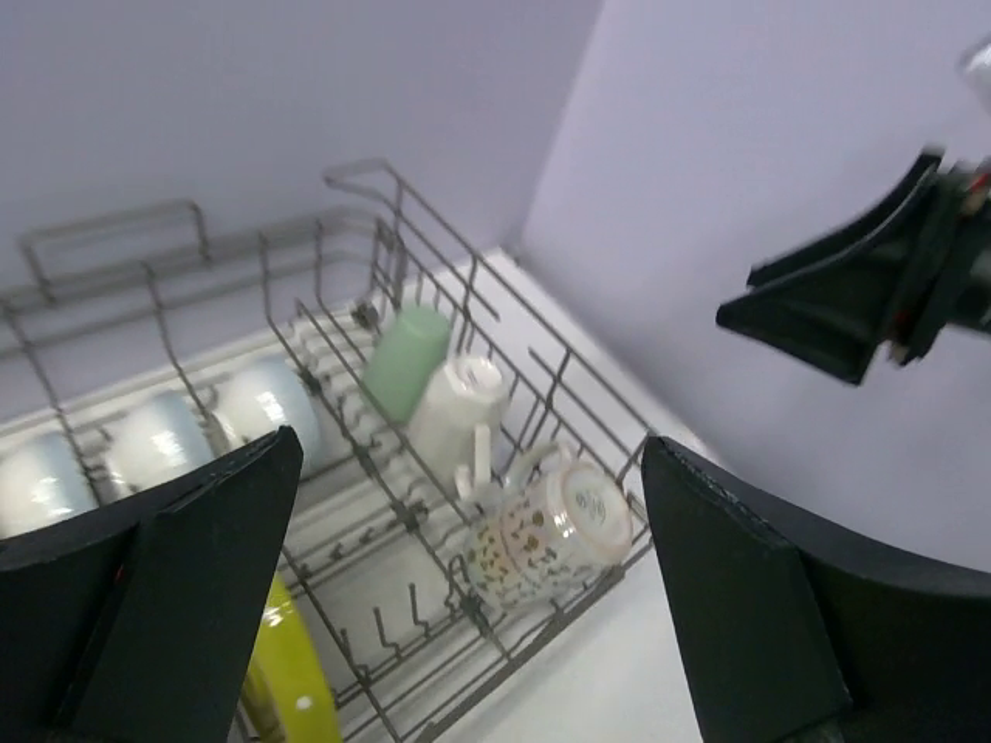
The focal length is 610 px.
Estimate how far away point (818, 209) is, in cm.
60.0
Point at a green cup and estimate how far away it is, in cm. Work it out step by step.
Location: (411, 349)
Opposite edges: (378, 405), (435, 309)
Apparent size = √((435 − 378)² + (405 − 309)²) = 112 px
Actual size ≈ 10.9 cm
Depth = focal length × actual size ÷ apparent size = 610 × 10.9 ÷ 112 = 59.4 cm
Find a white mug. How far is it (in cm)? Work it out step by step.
Location: (160, 445)
Opposite edges: (104, 462), (196, 423)
Apparent size = √((196 − 104)² + (462 − 423)²) = 100 px
Actual size ≈ 7.2 cm
Depth = focal length × actual size ÷ apparent size = 610 × 7.2 ÷ 100 = 43.9 cm
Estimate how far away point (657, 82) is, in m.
0.672
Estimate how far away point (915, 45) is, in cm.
49.9
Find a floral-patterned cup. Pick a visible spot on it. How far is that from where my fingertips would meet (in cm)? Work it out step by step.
Where the fingertips would meet: at (469, 447), depth ≈ 14.9 cm
Floral-patterned cup: at (559, 530), depth ≈ 43.1 cm
Ahead = object depth − fingertip depth = 43.1 − 14.9 = 28.2 cm
Right of the fingertips ≈ 5.3 cm
Down from the fingertips ≈ 9.2 cm
Straight-line distance = √(ahead² + right² + down²) = √(28.2² + 5.3² + 9.2²) = 30.1 cm
